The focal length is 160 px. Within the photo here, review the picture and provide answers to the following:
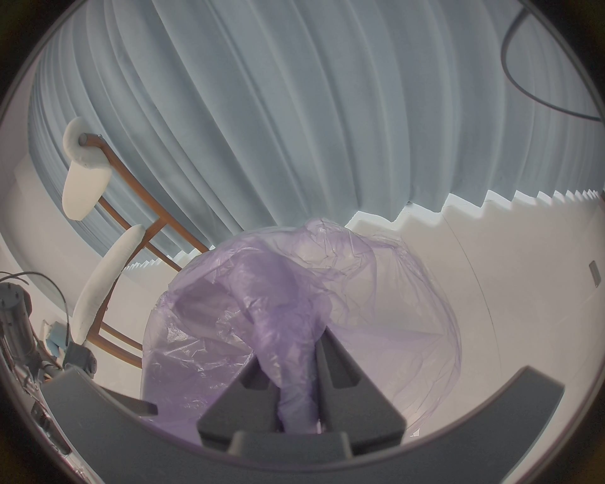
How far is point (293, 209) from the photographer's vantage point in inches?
22.57

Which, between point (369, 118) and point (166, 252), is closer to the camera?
point (369, 118)

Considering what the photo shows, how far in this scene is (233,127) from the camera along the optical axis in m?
0.348

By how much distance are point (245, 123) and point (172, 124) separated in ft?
0.795

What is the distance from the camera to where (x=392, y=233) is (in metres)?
0.512

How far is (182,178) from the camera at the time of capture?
54.0cm

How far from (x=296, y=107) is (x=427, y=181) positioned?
466 millimetres

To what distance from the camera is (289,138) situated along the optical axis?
0.419 meters

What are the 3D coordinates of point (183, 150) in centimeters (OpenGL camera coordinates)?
(-37.4, 29.0, -39.8)

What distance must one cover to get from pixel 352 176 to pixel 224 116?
41.1cm

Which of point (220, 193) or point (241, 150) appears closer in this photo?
point (241, 150)

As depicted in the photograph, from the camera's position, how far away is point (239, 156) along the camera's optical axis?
391 millimetres

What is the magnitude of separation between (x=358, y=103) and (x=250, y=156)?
0.326m

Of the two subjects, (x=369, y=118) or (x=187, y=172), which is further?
(x=187, y=172)

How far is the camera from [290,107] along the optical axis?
0.348 meters

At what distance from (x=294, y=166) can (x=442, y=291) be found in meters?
0.561

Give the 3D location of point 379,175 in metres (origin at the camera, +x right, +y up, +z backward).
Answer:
(0.245, 0.212, -0.469)

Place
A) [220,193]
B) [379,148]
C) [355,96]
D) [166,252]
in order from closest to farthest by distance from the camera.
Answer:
[355,96] → [379,148] → [220,193] → [166,252]

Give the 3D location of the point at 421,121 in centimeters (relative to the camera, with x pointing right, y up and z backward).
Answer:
(32.4, 33.0, -31.7)

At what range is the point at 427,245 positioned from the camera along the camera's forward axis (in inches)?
16.94

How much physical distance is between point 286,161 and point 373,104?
30.2 centimetres

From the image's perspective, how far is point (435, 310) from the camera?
28.4 centimetres

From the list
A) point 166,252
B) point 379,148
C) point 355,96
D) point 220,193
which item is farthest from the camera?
point 166,252
